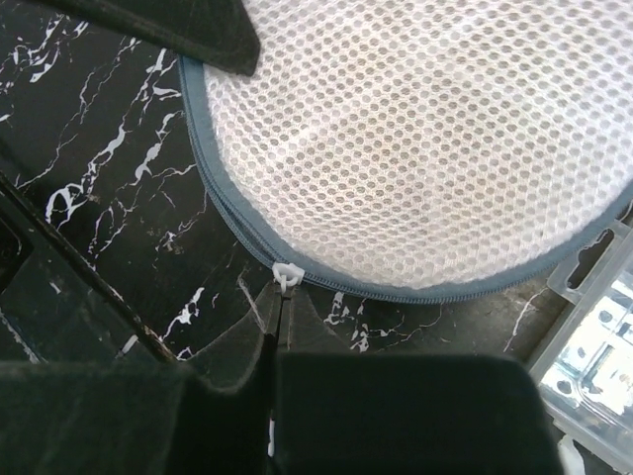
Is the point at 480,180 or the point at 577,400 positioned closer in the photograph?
the point at 480,180

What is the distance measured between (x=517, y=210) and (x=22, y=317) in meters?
0.333

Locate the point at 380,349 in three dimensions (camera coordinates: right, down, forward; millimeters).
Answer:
(35, 63, 240)

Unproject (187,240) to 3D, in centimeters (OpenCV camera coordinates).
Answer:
(-8.5, 0.2, 28.1)

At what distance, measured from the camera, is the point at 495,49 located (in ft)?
0.437

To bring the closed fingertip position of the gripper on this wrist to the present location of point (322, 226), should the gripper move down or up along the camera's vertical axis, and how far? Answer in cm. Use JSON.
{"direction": "up", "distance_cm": 2.3}

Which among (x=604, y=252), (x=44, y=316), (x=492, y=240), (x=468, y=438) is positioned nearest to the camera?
(x=468, y=438)

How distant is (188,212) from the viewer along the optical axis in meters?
0.284

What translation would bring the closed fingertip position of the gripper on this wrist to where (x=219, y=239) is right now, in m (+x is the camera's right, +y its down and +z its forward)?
(-0.052, -0.018, 0.127)

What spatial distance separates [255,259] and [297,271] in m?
0.140

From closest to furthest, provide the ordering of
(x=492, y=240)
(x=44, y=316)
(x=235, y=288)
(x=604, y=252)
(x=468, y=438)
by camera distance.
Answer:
(x=468, y=438) < (x=492, y=240) < (x=604, y=252) < (x=235, y=288) < (x=44, y=316)

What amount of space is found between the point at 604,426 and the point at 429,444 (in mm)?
227

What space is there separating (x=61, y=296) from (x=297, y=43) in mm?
260

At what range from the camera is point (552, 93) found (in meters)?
0.129

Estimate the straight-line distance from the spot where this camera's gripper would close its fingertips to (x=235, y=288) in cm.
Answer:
12.5

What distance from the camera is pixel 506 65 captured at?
0.132 metres

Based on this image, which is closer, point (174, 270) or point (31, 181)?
point (174, 270)

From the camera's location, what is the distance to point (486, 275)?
0.431ft

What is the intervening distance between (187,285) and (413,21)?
0.671ft

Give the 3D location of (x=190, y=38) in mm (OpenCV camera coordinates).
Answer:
(-38, -60, 129)

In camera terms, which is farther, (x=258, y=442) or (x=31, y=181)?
(x=31, y=181)

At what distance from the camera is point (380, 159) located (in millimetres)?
136

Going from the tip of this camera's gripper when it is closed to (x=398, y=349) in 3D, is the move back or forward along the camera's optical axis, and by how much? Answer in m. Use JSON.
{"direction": "forward", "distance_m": 0.089}

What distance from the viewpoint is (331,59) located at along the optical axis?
0.141 meters

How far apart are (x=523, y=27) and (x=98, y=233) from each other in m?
0.282

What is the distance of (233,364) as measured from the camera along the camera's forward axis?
0.075m

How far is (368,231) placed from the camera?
13.5cm
